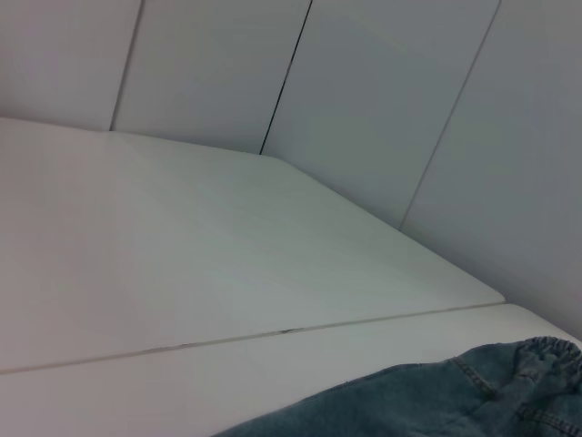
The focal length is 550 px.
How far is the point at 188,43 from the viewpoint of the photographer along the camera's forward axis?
0.97 metres

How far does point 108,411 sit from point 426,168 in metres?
0.76

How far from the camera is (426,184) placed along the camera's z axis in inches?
38.51

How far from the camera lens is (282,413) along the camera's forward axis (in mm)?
382

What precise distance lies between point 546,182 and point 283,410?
0.63 meters

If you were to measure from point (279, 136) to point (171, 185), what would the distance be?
0.47 m

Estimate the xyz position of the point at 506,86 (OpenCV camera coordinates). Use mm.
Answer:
(350, -214, 886)

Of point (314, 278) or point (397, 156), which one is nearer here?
point (314, 278)

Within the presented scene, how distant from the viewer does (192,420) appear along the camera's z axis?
355 millimetres

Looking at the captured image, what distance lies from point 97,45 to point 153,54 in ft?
0.32

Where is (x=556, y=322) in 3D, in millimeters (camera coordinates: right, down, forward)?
(400, 149, 824)

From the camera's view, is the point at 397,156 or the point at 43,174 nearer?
the point at 43,174

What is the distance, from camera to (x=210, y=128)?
1.08 metres

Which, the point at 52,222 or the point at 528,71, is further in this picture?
the point at 528,71

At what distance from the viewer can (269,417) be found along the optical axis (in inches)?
14.79

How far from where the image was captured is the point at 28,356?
1.179 feet

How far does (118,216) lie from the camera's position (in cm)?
61.9

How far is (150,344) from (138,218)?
24.3cm

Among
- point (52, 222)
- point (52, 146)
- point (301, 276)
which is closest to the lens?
point (52, 222)

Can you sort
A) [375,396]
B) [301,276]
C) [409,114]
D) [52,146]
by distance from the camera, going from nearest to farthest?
1. [375,396]
2. [301,276]
3. [52,146]
4. [409,114]

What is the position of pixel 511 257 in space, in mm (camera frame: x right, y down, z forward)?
(353, 56, 872)

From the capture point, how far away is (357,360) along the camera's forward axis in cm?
49.7

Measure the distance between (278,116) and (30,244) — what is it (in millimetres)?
778
